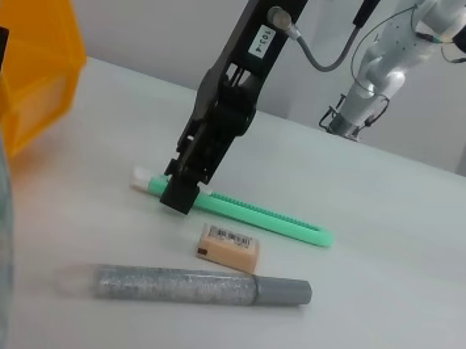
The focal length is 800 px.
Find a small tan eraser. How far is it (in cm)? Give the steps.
Position in the image: (225, 247)
Endpoints: (200, 239), (257, 257)
Apparent size = √((257 − 200)² + (257 − 239)²) = 60 px
Physical size ≈ 3.1 cm
Distance = focal length × physical size / apparent size = 800 × 3.1 / 60 = 41.3 cm
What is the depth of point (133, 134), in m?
0.599
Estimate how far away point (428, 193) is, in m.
0.649
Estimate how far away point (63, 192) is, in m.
0.464
